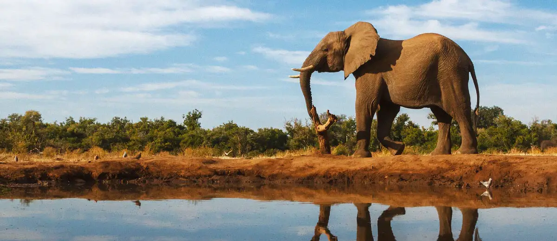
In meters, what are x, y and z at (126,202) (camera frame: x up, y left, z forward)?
(-1.46, 2.71, 10.80)

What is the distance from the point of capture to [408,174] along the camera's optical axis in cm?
1374

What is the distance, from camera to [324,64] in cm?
1617

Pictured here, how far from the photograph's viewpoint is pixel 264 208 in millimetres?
9812

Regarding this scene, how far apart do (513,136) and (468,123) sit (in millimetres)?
12170

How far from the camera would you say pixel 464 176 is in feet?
43.4

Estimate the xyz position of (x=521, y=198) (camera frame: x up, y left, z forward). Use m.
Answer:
(-1.39, -4.32, 10.78)

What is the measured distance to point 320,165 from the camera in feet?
48.0

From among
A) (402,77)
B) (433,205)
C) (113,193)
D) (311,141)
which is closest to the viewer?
(433,205)

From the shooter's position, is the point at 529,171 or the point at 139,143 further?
the point at 139,143

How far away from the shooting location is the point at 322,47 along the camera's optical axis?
16047 mm

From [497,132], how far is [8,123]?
2274 centimetres

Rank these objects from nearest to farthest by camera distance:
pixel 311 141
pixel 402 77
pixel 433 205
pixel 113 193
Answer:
pixel 433 205
pixel 113 193
pixel 402 77
pixel 311 141

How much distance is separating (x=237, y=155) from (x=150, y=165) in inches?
359

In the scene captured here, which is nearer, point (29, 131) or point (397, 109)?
point (397, 109)

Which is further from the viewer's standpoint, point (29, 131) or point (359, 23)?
point (29, 131)

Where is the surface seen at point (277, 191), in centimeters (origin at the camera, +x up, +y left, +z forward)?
(-147, 2, 1261)

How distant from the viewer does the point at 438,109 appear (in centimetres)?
1555

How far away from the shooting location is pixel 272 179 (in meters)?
14.6

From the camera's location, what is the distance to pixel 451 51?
14414 mm

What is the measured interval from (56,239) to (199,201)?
151 inches

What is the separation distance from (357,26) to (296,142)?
10944 mm

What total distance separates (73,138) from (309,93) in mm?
16866
